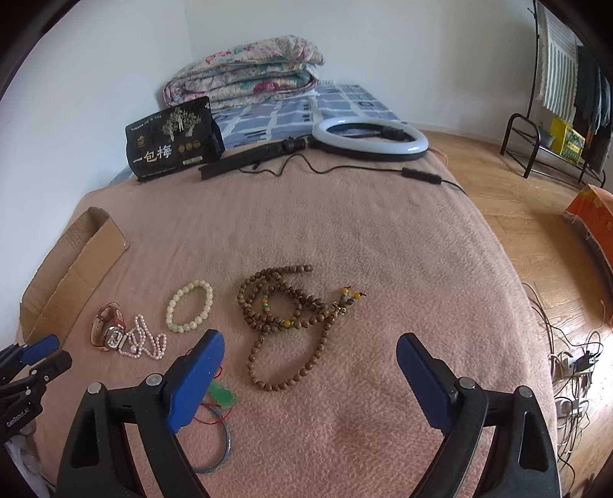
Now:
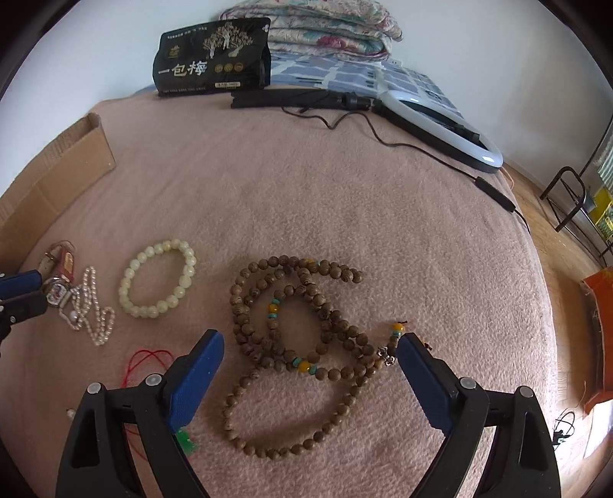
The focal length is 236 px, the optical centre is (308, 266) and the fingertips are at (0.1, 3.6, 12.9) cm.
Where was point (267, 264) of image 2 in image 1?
[255, 277]
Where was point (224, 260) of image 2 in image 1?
[229, 283]
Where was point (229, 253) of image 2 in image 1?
[231, 279]
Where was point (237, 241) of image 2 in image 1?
[234, 271]
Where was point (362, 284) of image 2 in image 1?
[315, 272]
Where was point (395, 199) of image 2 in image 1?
[332, 213]
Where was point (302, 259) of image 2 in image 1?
[273, 268]
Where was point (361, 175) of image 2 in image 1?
[304, 204]
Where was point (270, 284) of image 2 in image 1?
[260, 288]
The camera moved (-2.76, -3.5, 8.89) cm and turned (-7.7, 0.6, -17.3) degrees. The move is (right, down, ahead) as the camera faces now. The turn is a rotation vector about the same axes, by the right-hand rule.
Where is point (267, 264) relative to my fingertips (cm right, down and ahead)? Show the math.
Match in image 1: (255, 277)
Lens distortion: small
Without the rotation = (255, 277) rotated by (7.7, -0.6, 17.3) degrees = (256, 229)
Parallax in y = 229 - 264 = -35 px
Pixels from centre = 229 - 266 = -37 px
Depth = (focal length * move down - pixels from centre * move ahead) / parallax = (236 * (-3.5) - (-37) * 8.89) / (-35) = (-826 - (-328.93)) / (-35) = -497.07 / (-35) = 14.2 cm
Right of the camera = (x - centre x) * depth / focal length = (267 - 308) * 14.2 / 236 = -2.5 cm
Down from the camera = (y - centre y) * depth / focal length = (264 - 266) * 14.2 / 236 = -0.1 cm
From the fingertips = (right, down, depth) - fingertips = (-2.5, -0.1, 14.2) - (0.1, 3.6, 12.9) = (-2.6, -3.7, 1.3) cm
Would closing now pinch that exact spot? no
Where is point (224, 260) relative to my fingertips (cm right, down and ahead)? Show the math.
Match in image 1: (229, 283)
Lens distortion: small
Without the rotation = (229, 283) rotated by (7.7, -0.6, 17.3) degrees = (229, 227)
Parallax in y = 227 - 260 = -33 px
Pixels from centre = 227 - 266 = -39 px
Depth = (focal length * move down - pixels from centre * move ahead) / parallax = (236 * (-3.5) - (-39) * 8.89) / (-33) = (-826 - (-346.71)) / (-33) = -479.29 / (-33) = 14.5 cm
Right of the camera ≈ -5.4 cm
Down from the camera ≈ -0.4 cm
From the fingertips = (right, down, depth) - fingertips = (-5.4, -0.4, 14.5) - (0.1, 3.6, 12.9) = (-5.5, -4.0, 1.6) cm
Would closing now pinch that exact spot? no
